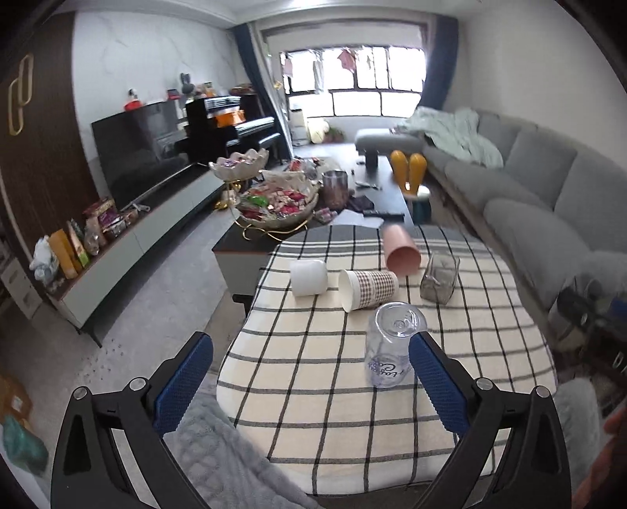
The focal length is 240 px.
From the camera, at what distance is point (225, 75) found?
2361 mm

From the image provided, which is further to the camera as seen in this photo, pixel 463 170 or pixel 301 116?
pixel 301 116

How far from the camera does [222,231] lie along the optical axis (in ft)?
5.752

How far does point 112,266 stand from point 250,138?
6.771 feet

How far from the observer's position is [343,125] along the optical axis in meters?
4.112

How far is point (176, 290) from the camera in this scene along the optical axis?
1.257 metres

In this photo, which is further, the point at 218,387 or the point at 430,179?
the point at 430,179

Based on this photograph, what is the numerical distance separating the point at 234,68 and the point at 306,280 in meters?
3.762

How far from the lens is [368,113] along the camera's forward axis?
3904 millimetres

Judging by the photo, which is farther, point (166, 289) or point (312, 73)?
point (312, 73)

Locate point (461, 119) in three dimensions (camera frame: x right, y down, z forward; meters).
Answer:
(1.602, -1.556, 1.829)

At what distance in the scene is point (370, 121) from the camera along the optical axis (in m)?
3.965

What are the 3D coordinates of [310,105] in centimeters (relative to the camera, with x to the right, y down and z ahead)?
(0.1, -313.9, 394.0)

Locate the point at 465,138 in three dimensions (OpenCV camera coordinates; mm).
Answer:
(1385, -1144, 1593)

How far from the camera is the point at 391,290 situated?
392 mm

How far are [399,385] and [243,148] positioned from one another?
277.4 cm

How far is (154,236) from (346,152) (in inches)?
119.06

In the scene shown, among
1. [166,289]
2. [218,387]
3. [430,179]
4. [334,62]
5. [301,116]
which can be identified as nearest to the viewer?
[218,387]

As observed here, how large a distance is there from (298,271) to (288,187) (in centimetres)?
55.4

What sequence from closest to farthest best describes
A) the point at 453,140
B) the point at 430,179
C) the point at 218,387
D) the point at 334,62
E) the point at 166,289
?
the point at 218,387 → the point at 166,289 → the point at 453,140 → the point at 430,179 → the point at 334,62

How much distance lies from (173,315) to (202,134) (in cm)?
184.3

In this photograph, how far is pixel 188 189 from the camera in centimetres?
167.6

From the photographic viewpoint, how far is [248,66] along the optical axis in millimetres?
2422
